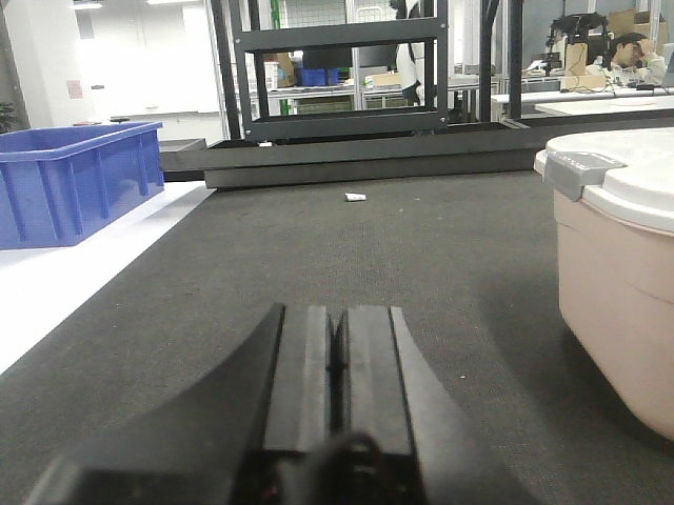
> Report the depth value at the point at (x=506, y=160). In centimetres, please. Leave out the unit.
99.5
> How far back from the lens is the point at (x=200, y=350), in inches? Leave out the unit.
17.8
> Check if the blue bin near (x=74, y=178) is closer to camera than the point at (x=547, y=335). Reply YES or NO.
NO
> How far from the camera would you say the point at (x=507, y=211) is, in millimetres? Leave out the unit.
751
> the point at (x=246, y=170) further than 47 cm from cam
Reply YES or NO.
YES
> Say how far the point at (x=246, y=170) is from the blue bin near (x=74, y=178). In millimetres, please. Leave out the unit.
328
